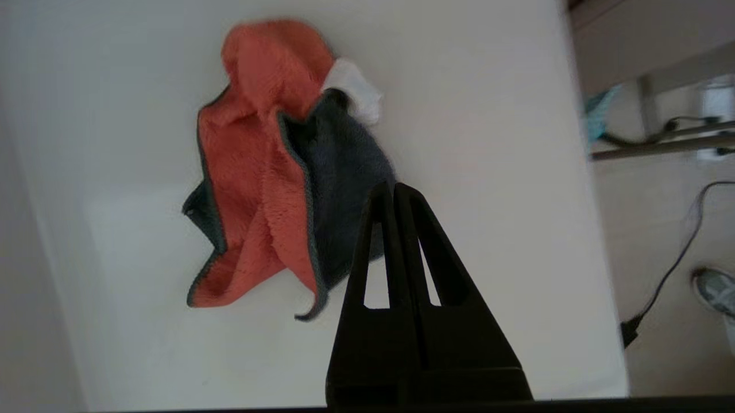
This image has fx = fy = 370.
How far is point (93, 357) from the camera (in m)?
0.25
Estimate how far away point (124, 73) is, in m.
0.24
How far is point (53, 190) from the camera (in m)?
0.24
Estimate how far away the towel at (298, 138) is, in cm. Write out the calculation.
Actual span ≈ 16.0 cm
Edge pixels: (277, 272), (316, 30)
Span in the image = √((316 - 277)² + (272 - 30)²) = 245 px
Depth = focal length × actual span / span in the image = 370 × 16.0 / 245 = 24.2 cm
